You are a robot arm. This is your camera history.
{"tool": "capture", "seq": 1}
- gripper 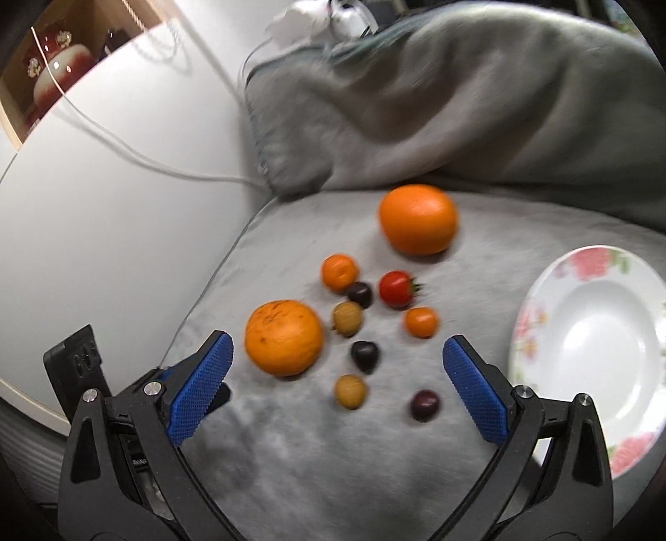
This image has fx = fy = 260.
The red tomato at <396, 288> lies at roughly 207 millimeters from the camera.
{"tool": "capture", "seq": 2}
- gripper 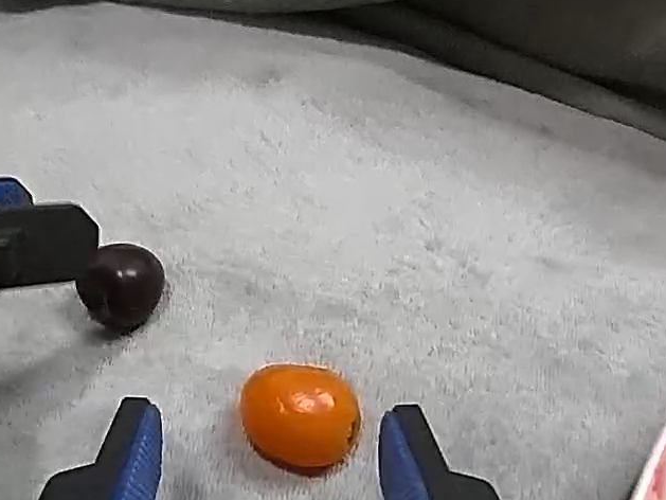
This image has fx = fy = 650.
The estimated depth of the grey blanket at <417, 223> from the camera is 196 millimeters.
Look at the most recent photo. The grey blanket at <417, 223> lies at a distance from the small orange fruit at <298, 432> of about 83 millimeters.
